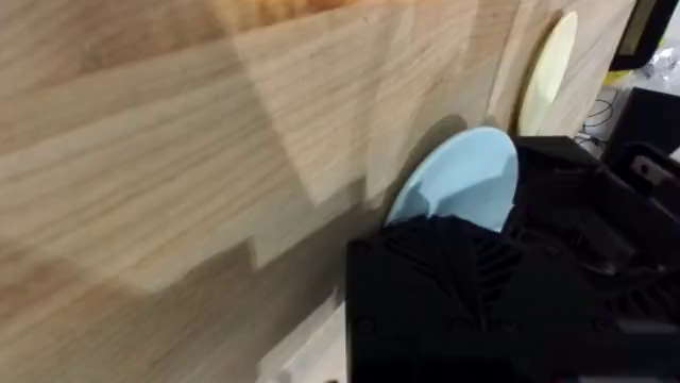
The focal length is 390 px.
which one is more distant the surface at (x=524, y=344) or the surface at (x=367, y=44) The surface at (x=367, y=44).
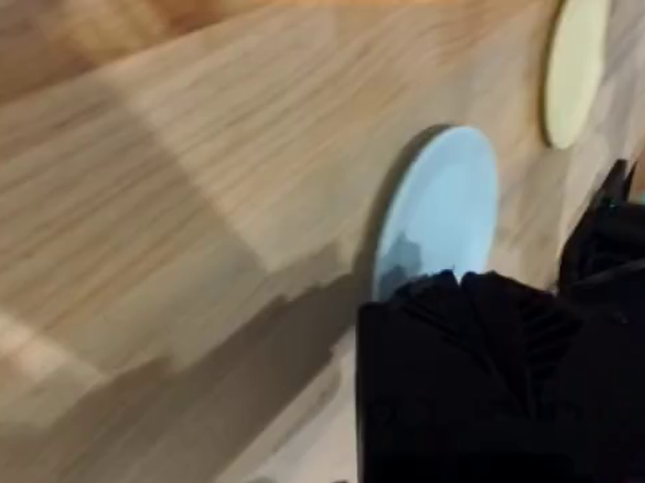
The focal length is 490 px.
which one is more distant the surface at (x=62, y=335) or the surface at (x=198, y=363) The surface at (x=198, y=363).
